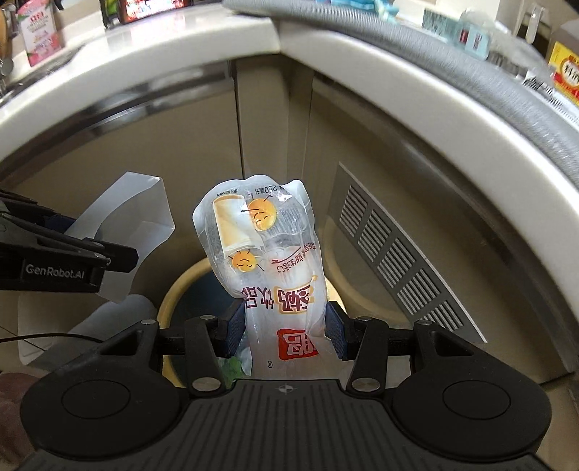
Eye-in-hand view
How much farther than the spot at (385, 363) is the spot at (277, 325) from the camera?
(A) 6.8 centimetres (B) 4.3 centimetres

A

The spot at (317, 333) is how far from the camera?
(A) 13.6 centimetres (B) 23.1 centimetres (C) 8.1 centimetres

A

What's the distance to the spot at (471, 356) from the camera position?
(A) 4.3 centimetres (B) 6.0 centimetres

B

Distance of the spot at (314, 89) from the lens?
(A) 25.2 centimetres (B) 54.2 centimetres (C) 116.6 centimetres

A

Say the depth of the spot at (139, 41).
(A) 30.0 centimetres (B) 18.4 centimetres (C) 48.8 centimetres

B

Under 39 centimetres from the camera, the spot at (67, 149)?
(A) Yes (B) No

A

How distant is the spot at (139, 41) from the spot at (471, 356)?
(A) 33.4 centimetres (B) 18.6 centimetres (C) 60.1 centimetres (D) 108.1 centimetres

A

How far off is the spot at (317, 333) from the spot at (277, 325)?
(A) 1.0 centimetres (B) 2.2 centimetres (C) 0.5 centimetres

B

